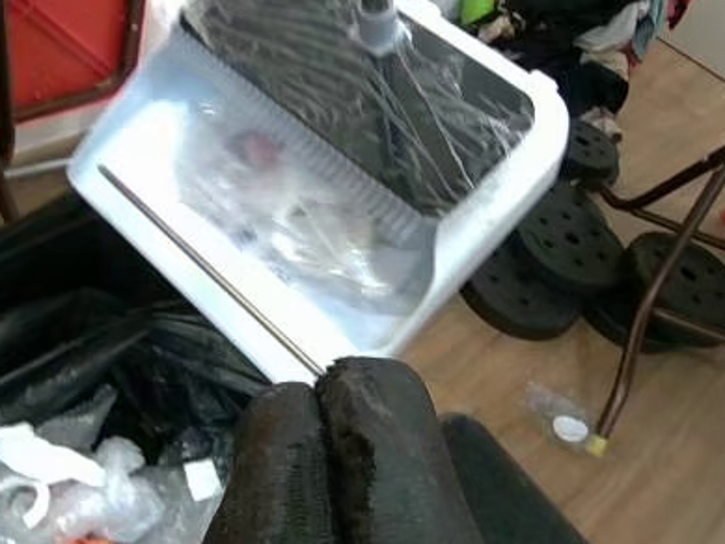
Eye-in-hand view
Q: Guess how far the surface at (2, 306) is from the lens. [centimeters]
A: approximately 64.9 centimeters
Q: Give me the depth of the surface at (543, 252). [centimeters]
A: approximately 124.5 centimeters
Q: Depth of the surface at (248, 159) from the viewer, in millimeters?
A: approximately 544 millimeters
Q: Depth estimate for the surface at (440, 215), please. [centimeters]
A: approximately 46.1 centimeters
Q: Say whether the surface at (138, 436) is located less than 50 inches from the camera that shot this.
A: yep
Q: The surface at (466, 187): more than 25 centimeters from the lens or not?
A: yep
